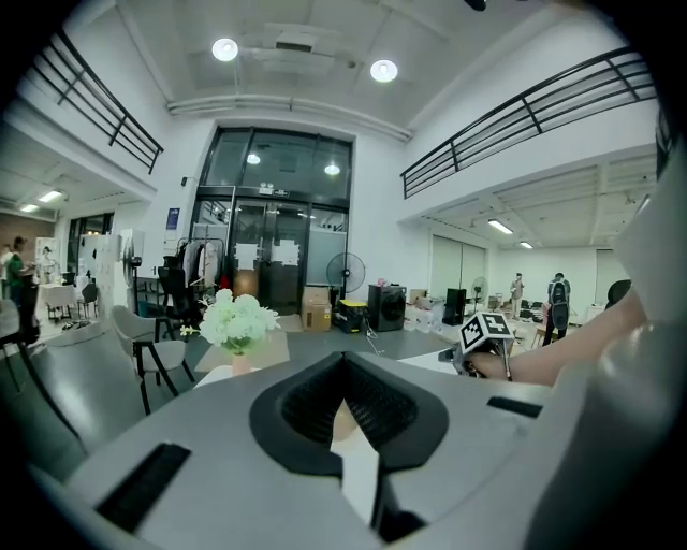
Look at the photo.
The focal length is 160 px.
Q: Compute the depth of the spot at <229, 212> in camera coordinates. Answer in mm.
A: 3201 millimetres or so.
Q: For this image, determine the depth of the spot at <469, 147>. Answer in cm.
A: I'd say 206.4 centimetres.
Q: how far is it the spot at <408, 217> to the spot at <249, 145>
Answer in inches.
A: 177.9 inches
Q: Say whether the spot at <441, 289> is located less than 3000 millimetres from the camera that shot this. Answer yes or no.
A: No
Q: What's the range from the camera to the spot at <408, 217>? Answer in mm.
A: 3784 millimetres, roughly.
